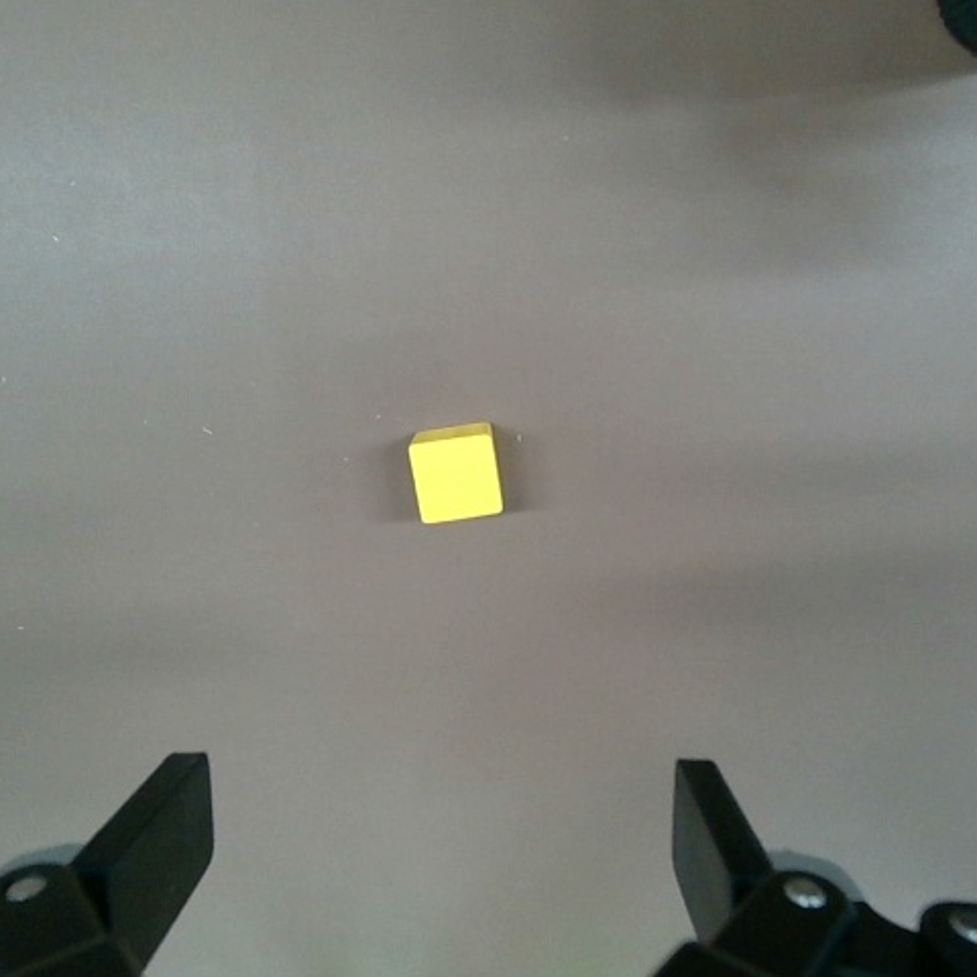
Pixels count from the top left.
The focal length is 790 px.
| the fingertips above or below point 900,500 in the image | Below. |
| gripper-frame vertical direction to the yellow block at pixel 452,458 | Up. |
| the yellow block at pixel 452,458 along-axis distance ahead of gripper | 30.8 centimetres. |
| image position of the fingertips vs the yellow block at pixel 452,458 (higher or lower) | Lower. |
